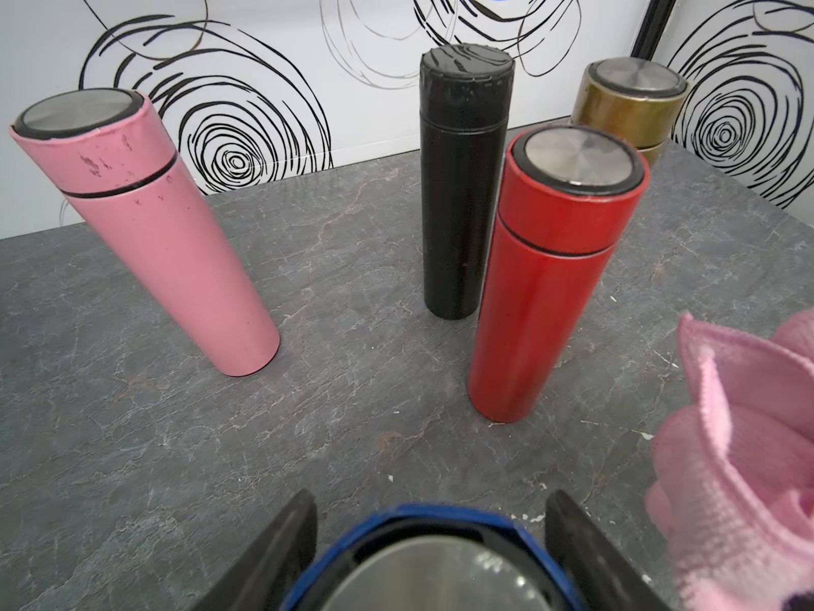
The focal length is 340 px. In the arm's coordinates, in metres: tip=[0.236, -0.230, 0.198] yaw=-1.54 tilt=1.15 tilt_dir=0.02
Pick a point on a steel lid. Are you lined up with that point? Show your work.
Steel lid: pixel (630, 75)
Spot straight below the gripper: (423, 566)
Gap right in the picture ≈ 0.124 m
Gap up in the picture ≈ 0.221 m
Picture right, in the arm's axes = (cos(yaw), sin(yaw)) = (cos(-1.54), sin(-1.54)) = (0.031, -1.000)
Picture up, in the arm's axes = (-sin(yaw), cos(yaw)) = (1.000, 0.031)
Move = gap right × picture right + gap up × picture up = 0.124 × (0.031, -1.000) + 0.221 × (1.000, 0.031) = (0.225, -0.117) m
Target = tip + move = (0.236, -0.230) + (0.225, -0.117) = (0.461, -0.347) m
Length of the move = √(0.225² + (-0.117)²) = 0.254 m
Lined up (within 0.02 m)? 0.254 ≥ 0.02, so no
